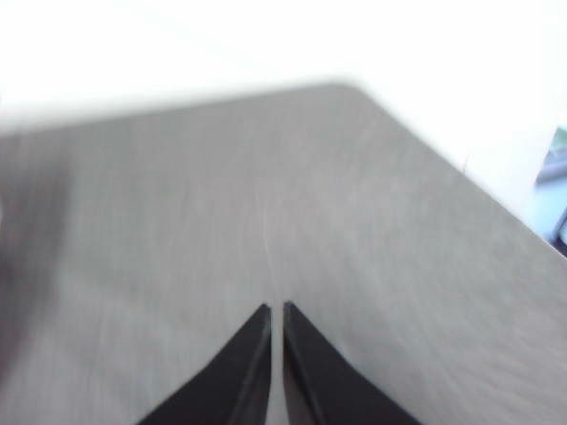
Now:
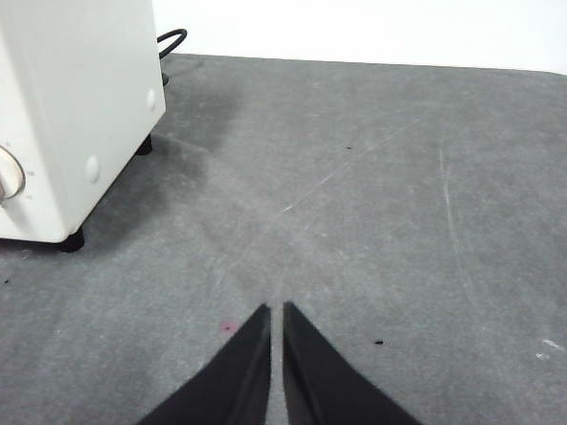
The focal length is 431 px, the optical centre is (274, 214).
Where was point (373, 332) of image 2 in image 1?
hidden
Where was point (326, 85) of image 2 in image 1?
[149, 142]
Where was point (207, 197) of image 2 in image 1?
[66, 310]
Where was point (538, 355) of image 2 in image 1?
hidden
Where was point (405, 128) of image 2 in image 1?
[225, 179]
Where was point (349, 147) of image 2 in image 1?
[182, 214]
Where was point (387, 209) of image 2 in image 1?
[222, 272]
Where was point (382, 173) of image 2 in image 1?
[213, 235]
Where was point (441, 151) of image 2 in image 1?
[256, 198]
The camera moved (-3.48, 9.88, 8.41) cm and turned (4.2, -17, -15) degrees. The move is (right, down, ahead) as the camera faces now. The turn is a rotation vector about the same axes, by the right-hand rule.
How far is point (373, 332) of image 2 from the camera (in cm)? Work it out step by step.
Match in image 1: hidden, so can't triangulate
Depth by eye ≈ 25.7 cm
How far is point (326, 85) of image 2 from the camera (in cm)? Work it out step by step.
Match in image 1: (149, 142)
Lens distortion: small
Without the rotation = (149, 142) rotated by (-4.2, 17, 15) degrees = (297, 164)
Disparity in y = 164 − 85 = 79 px
Pixels from centre = 164 − 214 = -50 px
Depth = (focal length × move down − pixels from centre × move ahead) ÷ disparity = (431 × 9.88 − (-50) × 8.41) ÷ 79 = (4258.28 − (-420.5)) ÷ 79 = 4678.78 ÷ 79 = 59.2 cm
